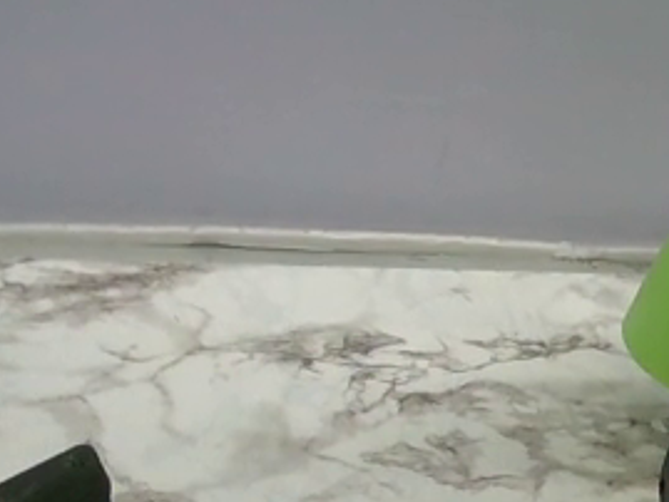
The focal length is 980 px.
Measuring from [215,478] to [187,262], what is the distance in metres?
0.178

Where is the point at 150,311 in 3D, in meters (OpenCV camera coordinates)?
(-0.113, 0.039, 0.618)

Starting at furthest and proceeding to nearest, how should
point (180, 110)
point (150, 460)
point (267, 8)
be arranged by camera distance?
point (180, 110) → point (267, 8) → point (150, 460)

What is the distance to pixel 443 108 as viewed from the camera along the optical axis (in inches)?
25.62

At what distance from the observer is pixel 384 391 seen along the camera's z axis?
0.587 m

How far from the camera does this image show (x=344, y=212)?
698mm

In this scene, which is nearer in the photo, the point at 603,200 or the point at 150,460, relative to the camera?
the point at 150,460

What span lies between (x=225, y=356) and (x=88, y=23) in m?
0.208

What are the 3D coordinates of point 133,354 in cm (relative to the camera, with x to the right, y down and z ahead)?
(-11.9, 6.2, 59.0)

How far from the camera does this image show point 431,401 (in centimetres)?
58.5

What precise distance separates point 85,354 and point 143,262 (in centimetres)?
8.9

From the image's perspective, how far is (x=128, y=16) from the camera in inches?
23.27

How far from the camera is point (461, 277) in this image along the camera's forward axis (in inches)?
26.67

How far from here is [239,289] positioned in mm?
644

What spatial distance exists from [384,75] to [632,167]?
0.657 feet

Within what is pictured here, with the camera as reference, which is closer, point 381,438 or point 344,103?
point 381,438

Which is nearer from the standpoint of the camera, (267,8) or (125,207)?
(267,8)

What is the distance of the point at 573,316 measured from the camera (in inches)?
25.96

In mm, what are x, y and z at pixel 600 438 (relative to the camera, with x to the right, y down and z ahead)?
(162, 114, 576)

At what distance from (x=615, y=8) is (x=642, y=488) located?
11.74 inches

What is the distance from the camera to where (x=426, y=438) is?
56.2 cm

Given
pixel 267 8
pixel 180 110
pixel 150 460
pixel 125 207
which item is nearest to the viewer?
pixel 150 460

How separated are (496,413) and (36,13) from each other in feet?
1.158
